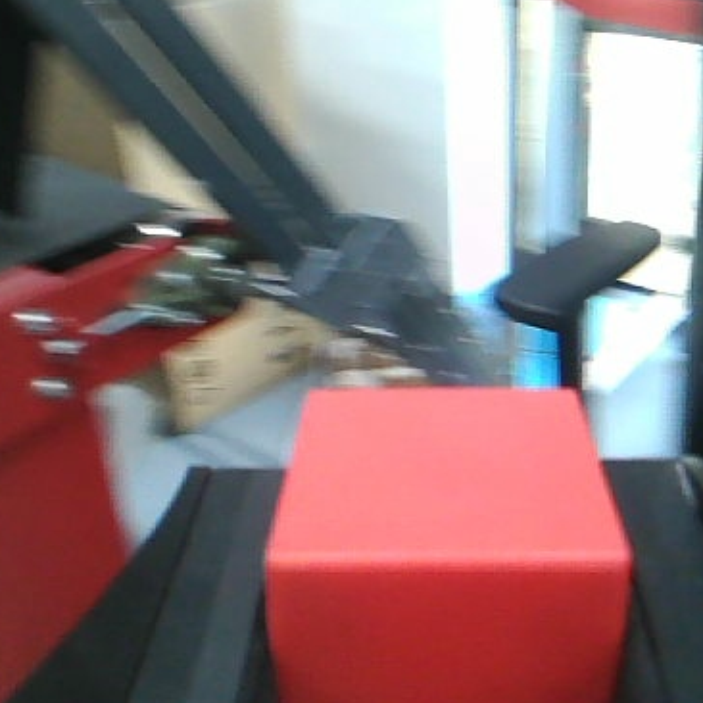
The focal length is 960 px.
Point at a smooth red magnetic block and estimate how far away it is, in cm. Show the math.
Pixel: (448, 577)
Edges: (267, 574), (630, 574)
Apparent size = 630 - 267 = 363 px
Real size ≈ 3.3 cm
Distance from the camera = focal length × real size / apparent size = 960 × 3.3 / 363 = 8.7 cm
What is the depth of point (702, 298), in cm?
103.1
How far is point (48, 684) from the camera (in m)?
0.07
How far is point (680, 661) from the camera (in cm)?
8.3
